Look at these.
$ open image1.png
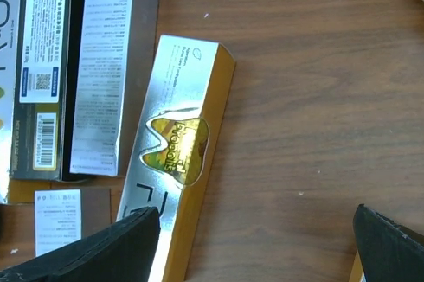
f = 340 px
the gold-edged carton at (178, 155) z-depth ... 241 millimetres
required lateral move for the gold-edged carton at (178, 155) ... left
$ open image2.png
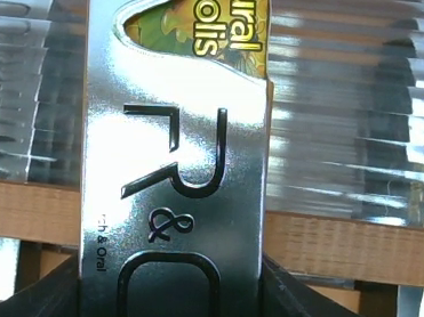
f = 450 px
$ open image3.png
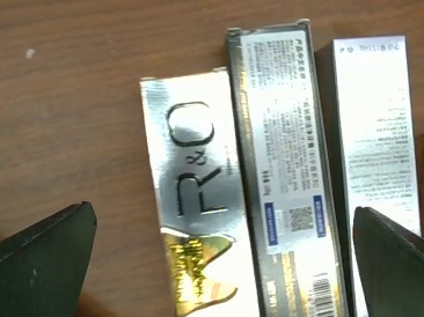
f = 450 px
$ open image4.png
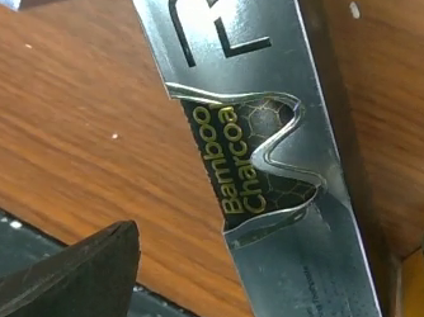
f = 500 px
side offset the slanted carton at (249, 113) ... left by 9 millimetres
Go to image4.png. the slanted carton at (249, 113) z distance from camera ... 148 millimetres
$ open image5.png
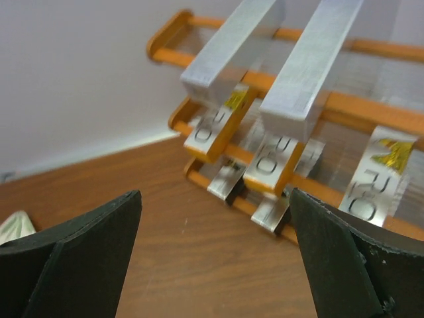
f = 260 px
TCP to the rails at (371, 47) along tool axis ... 190 millimetres
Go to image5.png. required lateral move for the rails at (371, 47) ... right
